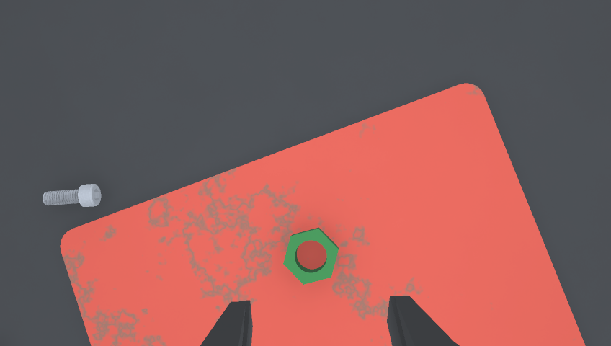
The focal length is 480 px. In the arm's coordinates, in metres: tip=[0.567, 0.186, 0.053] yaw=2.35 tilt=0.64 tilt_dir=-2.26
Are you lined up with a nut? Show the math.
Nut: pixel (303, 271)
Spot straight below the gripper: (325, 260)
Gap right in the picture ~ -0.011 m
Gap up in the picture ~ -0.004 m
Picture right, in the arm's axes = (cos(yaw), sin(yaw)) = (cos(2.35), sin(2.35)) = (-0.703, 0.711)
Picture up, in the arm's axes = (-sin(yaw), cos(yaw)) = (-0.711, -0.703)
Move = gap right * picture right + gap up * picture up = -0.011 * (-0.703, 0.711) + (-0.004) * (-0.711, -0.703) = (0.011, -0.005) m
Target = tip + move = (0.567, 0.186) + (0.011, -0.005) = (0.578, 0.181) m
Length of the move = sqrt(0.011**2 + (-0.005)**2) = 0.012 m
Lined up (within 0.02 m)? 0.012 < 0.02, so yes
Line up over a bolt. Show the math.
Bolt: pixel (74, 196)
Spot straight below the gripper: (325, 260)
Gap right in the picture ~ -0.136 m
Gap up in the picture ~ 0.039 m
Picture right, in the arm's axes = (cos(yaw), sin(yaw)) = (cos(2.35), sin(2.35)) = (-0.703, 0.711)
Picture up, in the arm's axes = (-sin(yaw), cos(yaw)) = (-0.711, -0.703)
Move = gap right * picture right + gap up * picture up = -0.136 * (-0.703, 0.711) + 0.039 * (-0.711, -0.703) = (0.068, -0.124) m
Target = tip + move = (0.567, 0.186) + (0.068, -0.124) = (0.635, 0.062) m
Length of the move = sqrt(0.068**2 + (-0.124)**2) = 0.141 m
Lined up already (within 0.02 m)? 0.141 >= 0.02, so no
